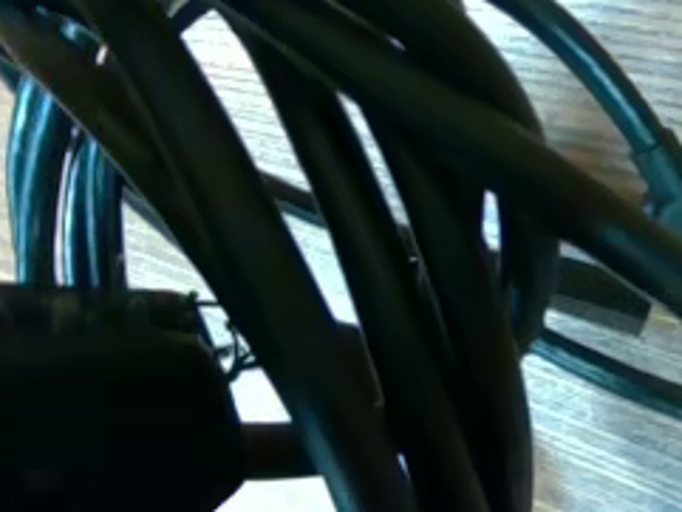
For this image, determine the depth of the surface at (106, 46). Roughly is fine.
3 inches.
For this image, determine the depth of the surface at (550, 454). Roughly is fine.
8 inches.
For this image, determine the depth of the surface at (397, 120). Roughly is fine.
3 inches.
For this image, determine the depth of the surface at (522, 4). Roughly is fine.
6 inches.
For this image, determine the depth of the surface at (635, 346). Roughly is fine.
7 inches.
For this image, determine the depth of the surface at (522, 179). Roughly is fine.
3 inches.
